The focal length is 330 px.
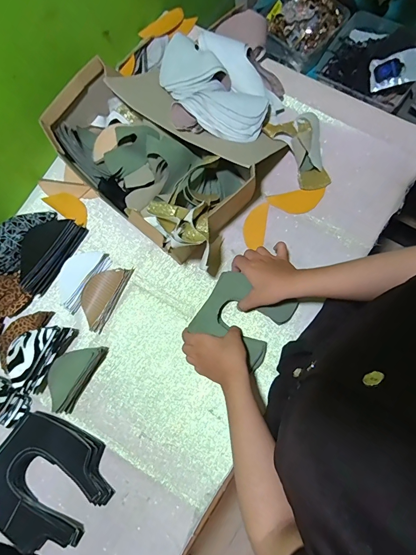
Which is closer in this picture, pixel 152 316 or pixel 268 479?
pixel 268 479

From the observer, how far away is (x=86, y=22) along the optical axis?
61.0 centimetres

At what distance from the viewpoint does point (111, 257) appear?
62.6 centimetres

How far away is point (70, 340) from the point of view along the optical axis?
572mm

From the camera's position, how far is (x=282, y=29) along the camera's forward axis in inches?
32.02

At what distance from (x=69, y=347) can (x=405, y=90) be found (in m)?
0.84

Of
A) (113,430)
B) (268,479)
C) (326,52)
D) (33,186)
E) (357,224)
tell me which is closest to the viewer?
(268,479)

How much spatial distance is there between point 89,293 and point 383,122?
0.61 m

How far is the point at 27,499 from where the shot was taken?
1.668ft

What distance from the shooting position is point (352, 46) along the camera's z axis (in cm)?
78.9

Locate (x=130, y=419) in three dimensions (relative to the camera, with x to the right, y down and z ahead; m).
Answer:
(-0.130, 0.241, 0.545)

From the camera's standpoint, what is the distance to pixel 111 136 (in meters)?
0.64

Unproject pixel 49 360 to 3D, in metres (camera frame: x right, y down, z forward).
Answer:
(-0.262, 0.140, 0.549)

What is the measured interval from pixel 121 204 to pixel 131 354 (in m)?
0.27

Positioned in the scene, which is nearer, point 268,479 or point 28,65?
point 268,479

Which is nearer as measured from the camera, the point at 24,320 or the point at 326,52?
the point at 24,320

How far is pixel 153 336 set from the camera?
57.7cm

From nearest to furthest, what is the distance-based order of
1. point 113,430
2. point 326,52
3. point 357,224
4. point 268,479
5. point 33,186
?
point 268,479 → point 113,430 → point 357,224 → point 33,186 → point 326,52

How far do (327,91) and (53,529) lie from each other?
0.89 metres

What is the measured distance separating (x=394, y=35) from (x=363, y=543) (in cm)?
91.9

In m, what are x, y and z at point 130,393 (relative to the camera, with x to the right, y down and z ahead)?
(-0.133, 0.200, 0.557)

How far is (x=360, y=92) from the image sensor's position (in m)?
0.73

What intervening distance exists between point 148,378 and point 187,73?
546 mm
